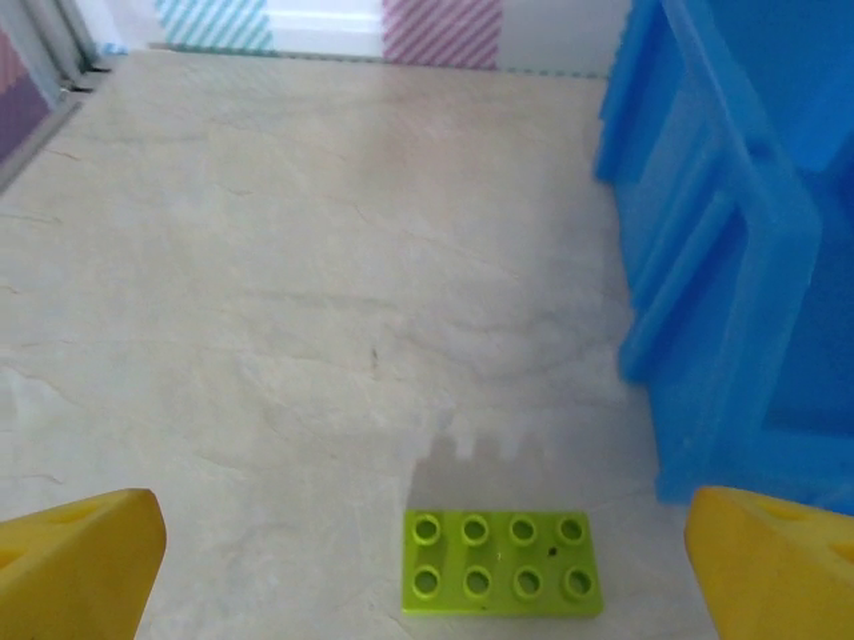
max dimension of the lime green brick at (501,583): 6.2 cm.
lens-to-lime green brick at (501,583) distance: 16.4 cm.
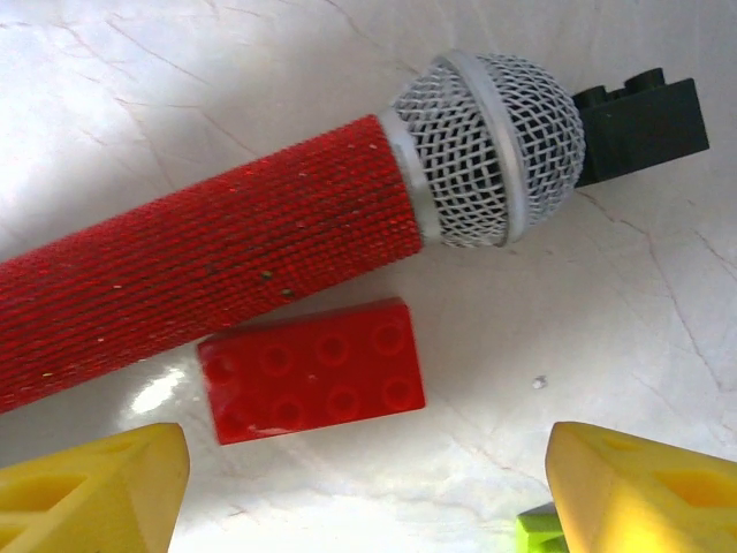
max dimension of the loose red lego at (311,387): 6.2 cm.
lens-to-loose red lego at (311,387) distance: 13.3 cm.
